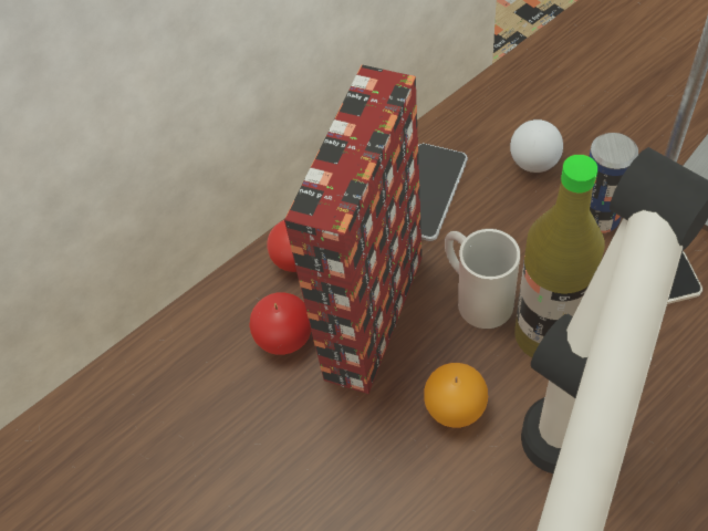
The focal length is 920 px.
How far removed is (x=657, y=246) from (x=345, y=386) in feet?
1.443

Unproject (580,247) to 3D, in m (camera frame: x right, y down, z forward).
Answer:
(0.214, -0.017, 0.859)

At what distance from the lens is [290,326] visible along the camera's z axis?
1.017m

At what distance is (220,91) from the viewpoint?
1.384 m

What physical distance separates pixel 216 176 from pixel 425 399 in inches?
26.33

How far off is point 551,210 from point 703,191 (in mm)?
188

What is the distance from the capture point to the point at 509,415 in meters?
1.000

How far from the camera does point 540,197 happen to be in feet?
3.798

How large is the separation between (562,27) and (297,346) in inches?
25.21

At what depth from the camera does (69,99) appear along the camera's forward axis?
3.938ft

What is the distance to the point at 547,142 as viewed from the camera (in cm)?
112.8

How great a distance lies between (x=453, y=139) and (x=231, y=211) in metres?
0.508

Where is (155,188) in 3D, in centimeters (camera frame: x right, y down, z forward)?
(-30.3, -11.8, 141.9)

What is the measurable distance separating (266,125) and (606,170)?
2.171 feet

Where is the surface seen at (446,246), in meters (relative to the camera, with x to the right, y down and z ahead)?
(0.107, -0.022, 1.057)

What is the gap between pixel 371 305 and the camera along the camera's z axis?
928 mm

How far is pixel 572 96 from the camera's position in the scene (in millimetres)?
1246

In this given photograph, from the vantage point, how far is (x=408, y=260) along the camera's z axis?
104.9 cm
